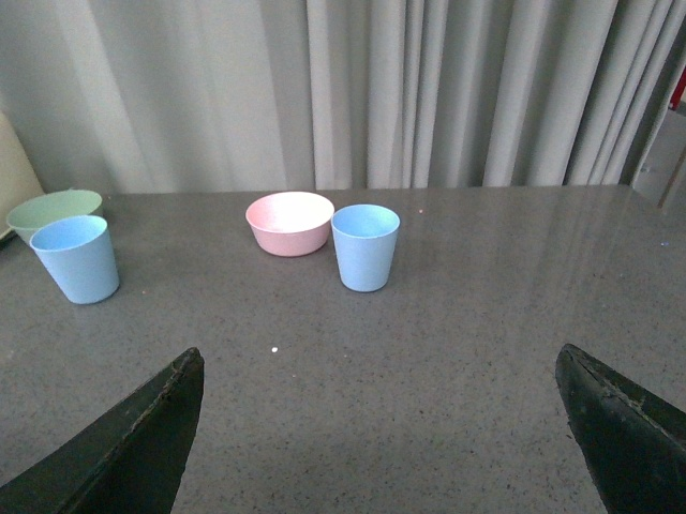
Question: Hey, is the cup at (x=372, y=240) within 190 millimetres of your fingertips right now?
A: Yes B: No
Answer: B: No

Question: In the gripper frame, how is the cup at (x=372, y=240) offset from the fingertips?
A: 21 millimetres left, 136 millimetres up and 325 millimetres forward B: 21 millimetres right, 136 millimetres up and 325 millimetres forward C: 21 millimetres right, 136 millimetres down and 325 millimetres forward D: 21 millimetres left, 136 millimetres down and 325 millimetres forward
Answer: C: 21 millimetres right, 136 millimetres down and 325 millimetres forward

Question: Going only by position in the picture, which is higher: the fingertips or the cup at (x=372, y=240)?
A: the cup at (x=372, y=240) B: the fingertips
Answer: A: the cup at (x=372, y=240)

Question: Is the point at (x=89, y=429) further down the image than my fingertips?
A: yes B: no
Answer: A: yes

